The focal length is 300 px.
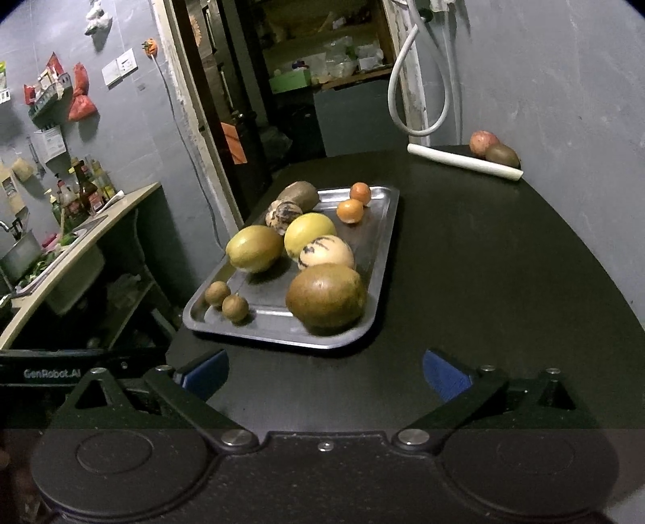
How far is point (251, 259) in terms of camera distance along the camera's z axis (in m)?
0.323

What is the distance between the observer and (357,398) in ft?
0.681

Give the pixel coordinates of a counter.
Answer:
(94,236)

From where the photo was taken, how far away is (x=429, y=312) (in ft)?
0.841

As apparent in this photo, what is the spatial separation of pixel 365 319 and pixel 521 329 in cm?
13.7

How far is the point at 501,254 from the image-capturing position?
0.958 feet

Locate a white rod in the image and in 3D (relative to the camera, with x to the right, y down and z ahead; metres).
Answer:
[463,161], at (0.246, -0.209, 0.472)

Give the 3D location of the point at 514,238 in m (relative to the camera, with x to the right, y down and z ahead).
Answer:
(0.224, -0.047, 0.307)

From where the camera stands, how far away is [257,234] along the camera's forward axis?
0.328 m

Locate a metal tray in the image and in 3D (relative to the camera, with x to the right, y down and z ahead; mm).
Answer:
(382, 250), at (59, -29, 314)

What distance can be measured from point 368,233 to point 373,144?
1022mm

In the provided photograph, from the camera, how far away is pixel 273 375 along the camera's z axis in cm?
23.8

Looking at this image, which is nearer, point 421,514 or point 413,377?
point 421,514

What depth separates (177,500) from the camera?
3.5 cm

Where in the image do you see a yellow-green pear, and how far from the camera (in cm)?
[254, 248], 32.2 cm

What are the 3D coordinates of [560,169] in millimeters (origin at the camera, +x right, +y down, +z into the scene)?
(319, -147, 300)

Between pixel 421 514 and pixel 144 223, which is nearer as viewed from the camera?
pixel 421 514

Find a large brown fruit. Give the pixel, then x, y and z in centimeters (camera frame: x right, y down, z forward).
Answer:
[326, 296], at (0.0, 1.4, 22.7)

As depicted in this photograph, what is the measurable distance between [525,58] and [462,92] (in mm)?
388

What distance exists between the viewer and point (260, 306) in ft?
1.017

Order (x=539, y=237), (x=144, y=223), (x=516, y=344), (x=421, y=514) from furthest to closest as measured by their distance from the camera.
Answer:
(x=144, y=223), (x=539, y=237), (x=516, y=344), (x=421, y=514)

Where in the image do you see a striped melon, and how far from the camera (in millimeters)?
(326, 252), 272 millimeters

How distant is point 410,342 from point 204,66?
1877 mm
